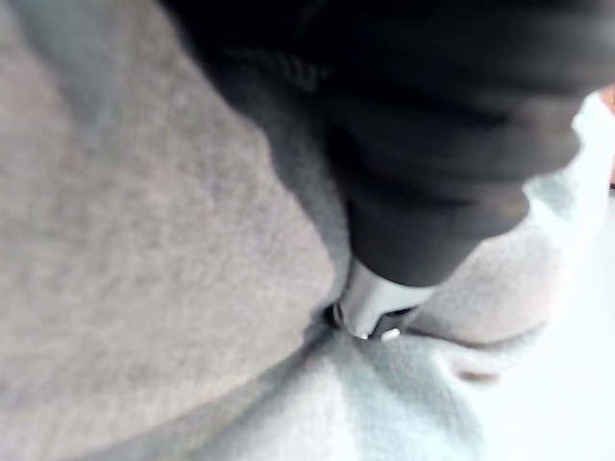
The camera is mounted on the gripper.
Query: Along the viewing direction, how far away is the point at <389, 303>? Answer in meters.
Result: 0.074 meters
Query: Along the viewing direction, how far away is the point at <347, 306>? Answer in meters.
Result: 0.081 meters
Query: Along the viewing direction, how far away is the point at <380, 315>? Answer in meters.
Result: 0.079 meters
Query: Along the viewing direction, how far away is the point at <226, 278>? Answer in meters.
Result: 0.063 meters
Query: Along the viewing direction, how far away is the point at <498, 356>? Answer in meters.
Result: 0.089 meters
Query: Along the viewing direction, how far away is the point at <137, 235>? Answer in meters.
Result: 0.052 meters
